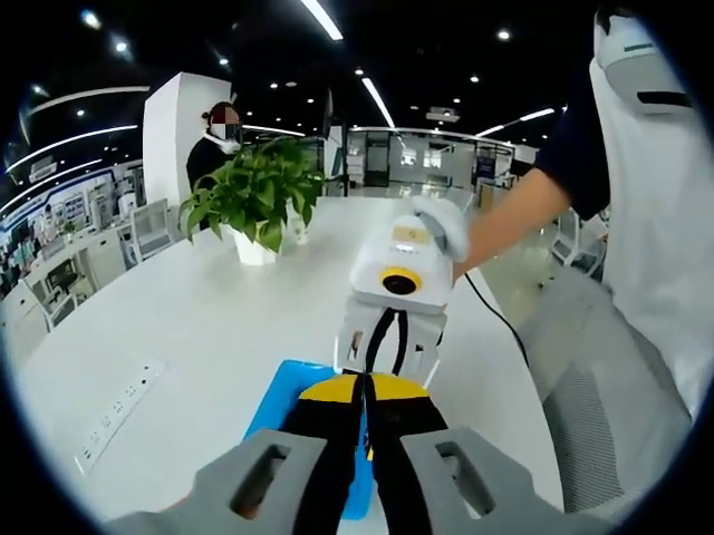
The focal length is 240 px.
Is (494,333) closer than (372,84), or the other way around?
(494,333)

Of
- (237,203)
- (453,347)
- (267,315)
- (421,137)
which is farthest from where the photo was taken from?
(421,137)

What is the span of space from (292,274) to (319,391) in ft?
1.658

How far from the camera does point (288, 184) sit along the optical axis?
0.517 metres

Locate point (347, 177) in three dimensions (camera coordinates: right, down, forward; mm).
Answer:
(-120, -772, 1912)

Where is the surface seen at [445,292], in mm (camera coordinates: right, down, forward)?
(61, 18, 163)

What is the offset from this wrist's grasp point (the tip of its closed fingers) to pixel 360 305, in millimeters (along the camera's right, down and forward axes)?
(-4, -27, 81)

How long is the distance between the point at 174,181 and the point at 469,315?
3270mm

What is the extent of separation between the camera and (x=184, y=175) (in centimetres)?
219.2

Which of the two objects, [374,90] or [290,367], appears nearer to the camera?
[290,367]

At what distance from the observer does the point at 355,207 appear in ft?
4.401

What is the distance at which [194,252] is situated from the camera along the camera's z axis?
69.9 cm

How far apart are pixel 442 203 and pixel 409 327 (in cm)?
9.9

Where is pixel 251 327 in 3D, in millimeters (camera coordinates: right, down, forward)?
(-196, 106, 379)

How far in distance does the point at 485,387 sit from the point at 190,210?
0.687 meters

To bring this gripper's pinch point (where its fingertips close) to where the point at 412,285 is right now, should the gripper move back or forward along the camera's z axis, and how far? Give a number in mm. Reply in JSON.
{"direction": "forward", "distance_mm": 39}

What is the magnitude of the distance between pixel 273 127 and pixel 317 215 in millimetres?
5136

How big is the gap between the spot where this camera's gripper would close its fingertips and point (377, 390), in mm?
28

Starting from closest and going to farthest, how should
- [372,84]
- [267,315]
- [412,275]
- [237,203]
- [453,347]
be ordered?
[412,275] < [453,347] < [267,315] < [237,203] < [372,84]

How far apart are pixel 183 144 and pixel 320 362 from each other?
3262 mm

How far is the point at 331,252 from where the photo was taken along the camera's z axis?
0.702 m

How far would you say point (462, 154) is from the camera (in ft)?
16.275

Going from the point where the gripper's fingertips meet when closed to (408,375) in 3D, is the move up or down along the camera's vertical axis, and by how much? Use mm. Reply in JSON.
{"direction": "down", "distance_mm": 22}

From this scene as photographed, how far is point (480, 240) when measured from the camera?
237 millimetres

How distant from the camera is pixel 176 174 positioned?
2072 mm

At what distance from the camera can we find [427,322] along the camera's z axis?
0.181 metres

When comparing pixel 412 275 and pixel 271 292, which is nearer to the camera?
pixel 412 275
